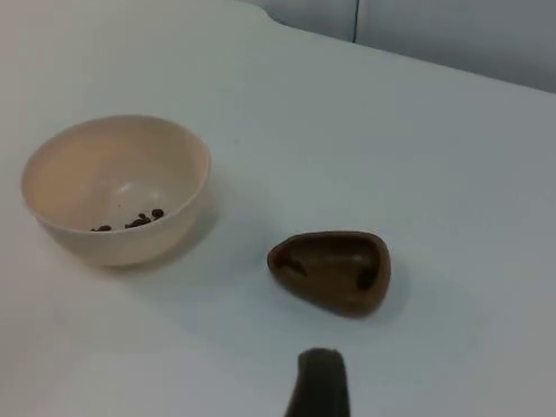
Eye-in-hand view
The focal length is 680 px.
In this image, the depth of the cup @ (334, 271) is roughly 537mm.
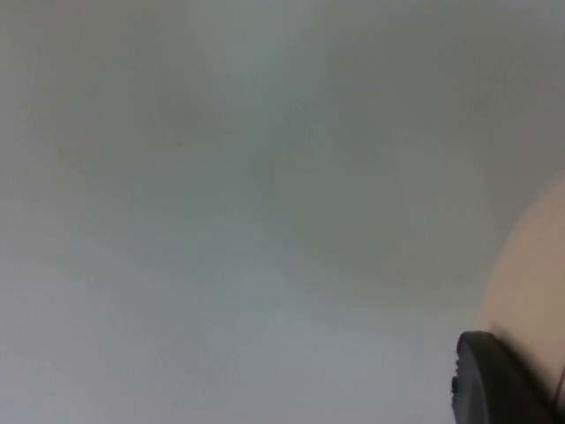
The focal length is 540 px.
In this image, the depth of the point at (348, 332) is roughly 231mm.
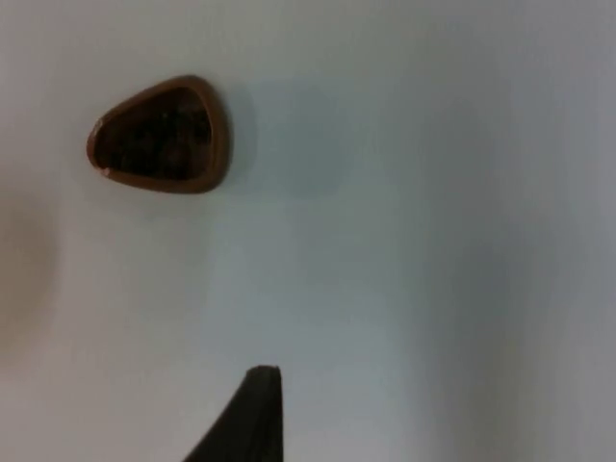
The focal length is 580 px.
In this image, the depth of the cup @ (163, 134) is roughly 385mm.
